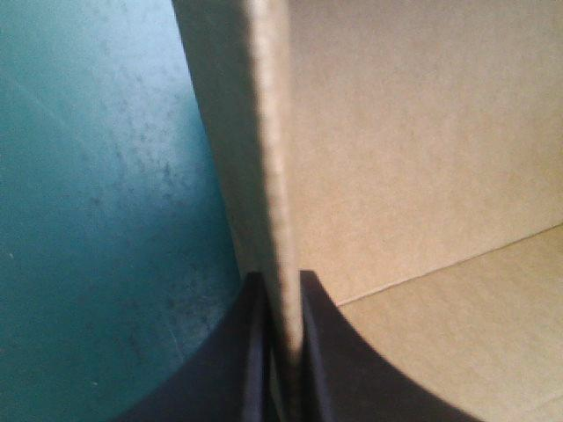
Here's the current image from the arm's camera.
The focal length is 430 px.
dist the point at (316, 363) to the point at (38, 154) (centimeters) = 20
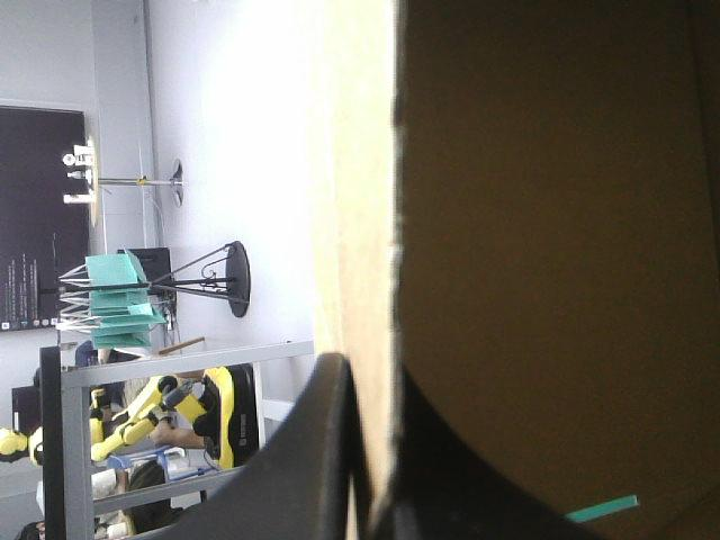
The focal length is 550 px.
dist the point at (287, 493) to the point at (675, 485) (centimeters) = 19
